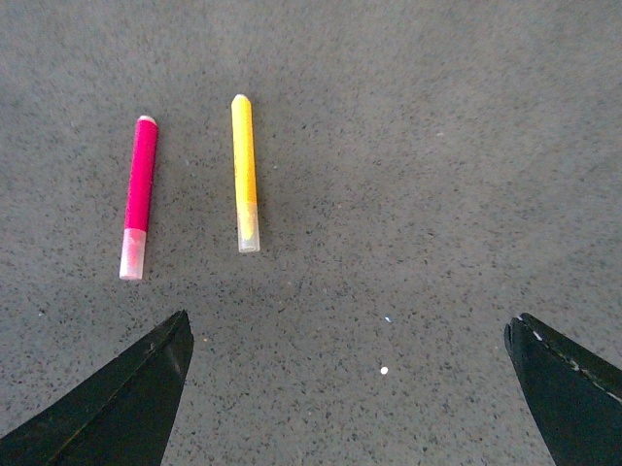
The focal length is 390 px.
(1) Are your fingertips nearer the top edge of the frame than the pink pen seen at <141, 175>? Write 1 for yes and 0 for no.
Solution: 0
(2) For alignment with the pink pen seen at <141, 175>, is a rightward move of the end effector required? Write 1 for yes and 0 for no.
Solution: 0
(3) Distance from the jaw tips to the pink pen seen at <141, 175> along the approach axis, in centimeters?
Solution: 20.4 cm
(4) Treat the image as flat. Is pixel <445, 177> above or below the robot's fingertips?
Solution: above
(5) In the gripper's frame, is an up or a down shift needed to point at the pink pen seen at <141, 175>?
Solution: down
